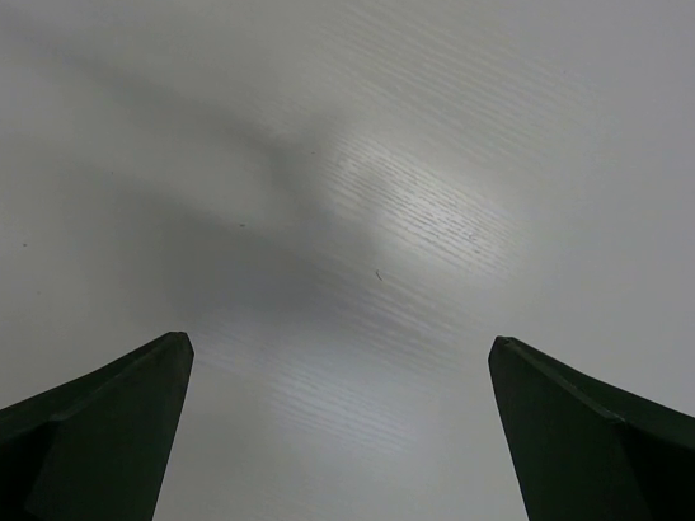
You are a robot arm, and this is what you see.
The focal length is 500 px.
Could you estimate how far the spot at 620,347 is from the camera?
Around 282 millimetres
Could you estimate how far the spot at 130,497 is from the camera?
Around 106 millimetres
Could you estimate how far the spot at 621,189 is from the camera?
Around 264 millimetres
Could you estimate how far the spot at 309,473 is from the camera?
Around 282 millimetres
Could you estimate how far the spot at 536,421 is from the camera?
Around 113 millimetres
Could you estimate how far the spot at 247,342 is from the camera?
Around 264 millimetres
